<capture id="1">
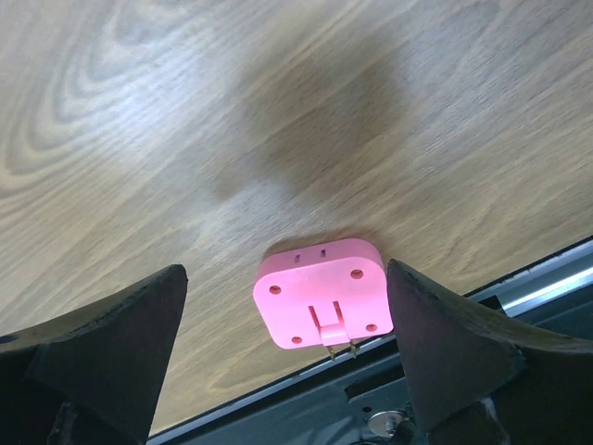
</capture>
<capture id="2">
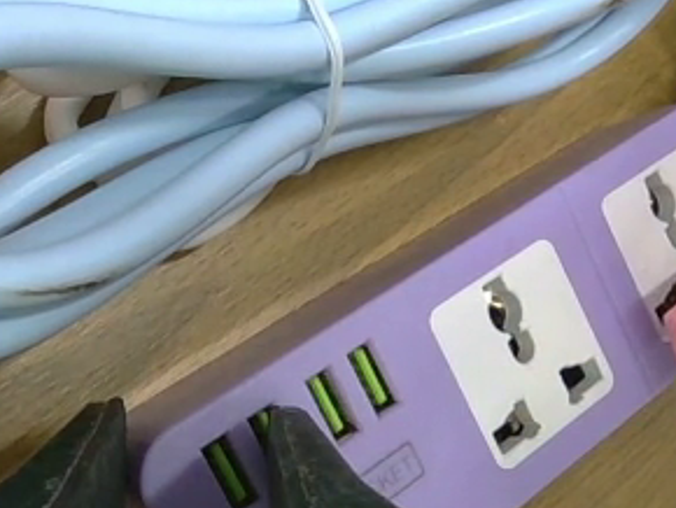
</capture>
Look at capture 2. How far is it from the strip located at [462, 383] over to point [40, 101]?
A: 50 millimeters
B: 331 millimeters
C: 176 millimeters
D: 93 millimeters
D

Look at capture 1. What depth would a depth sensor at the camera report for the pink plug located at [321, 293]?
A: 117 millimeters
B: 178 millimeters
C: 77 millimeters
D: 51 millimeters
B

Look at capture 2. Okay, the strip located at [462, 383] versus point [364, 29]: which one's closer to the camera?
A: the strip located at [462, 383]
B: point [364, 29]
B

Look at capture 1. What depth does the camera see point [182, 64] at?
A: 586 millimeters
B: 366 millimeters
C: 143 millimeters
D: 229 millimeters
C

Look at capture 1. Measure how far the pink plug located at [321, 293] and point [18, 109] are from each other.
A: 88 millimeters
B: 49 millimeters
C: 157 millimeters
C

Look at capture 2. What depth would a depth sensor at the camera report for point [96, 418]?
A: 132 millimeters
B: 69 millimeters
A

